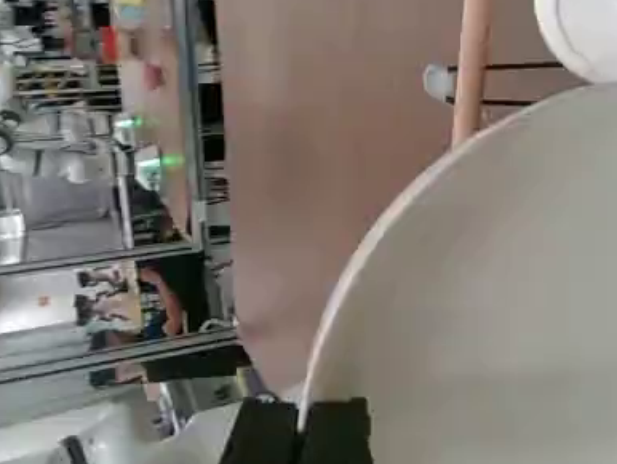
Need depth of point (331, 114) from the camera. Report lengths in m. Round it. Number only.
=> 0.9
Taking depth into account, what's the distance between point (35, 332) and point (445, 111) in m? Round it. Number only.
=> 6.0
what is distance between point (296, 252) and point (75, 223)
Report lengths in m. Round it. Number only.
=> 5.3
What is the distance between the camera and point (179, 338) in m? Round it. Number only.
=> 1.7
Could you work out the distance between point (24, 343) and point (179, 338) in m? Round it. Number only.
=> 4.8
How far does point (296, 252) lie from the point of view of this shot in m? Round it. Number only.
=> 1.2
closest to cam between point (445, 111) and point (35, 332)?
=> point (445, 111)
